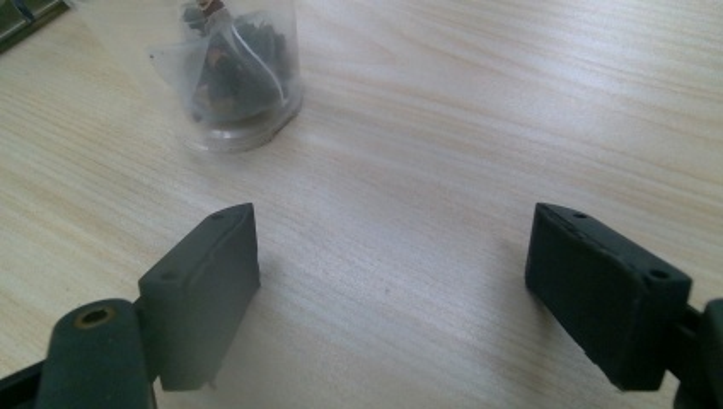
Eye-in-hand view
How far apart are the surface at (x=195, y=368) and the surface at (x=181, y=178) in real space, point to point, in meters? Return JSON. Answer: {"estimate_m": 0.075}
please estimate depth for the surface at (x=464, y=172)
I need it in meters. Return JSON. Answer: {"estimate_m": 0.121}
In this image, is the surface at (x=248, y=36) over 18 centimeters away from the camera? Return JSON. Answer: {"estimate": false}
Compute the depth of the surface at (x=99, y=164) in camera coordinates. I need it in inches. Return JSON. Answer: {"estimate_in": 4.9}
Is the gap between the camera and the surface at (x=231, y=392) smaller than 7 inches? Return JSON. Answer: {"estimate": true}
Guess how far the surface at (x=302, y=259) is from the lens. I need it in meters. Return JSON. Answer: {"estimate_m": 0.107}
